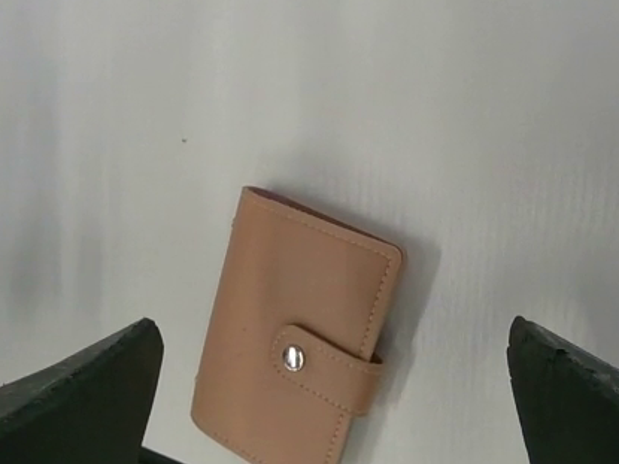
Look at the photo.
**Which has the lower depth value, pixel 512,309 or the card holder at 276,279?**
pixel 512,309

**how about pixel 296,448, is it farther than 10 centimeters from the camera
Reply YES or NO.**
YES

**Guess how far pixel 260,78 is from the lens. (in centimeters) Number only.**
24.8

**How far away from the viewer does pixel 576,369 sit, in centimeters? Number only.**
10.5

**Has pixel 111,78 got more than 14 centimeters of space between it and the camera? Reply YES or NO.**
YES

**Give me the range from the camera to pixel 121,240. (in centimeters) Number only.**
30.5

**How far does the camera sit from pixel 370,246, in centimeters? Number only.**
20.0

